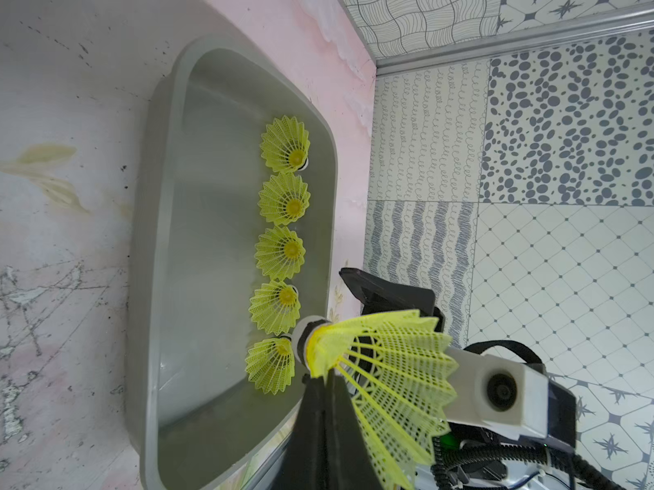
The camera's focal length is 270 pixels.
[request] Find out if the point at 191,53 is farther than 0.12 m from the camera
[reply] Yes.
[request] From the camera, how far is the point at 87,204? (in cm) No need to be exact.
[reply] 19 cm.
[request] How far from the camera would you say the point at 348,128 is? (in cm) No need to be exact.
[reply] 57 cm.
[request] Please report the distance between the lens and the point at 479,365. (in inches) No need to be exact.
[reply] 7 in.
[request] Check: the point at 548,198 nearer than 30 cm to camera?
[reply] No.
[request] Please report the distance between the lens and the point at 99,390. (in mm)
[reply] 207 mm.
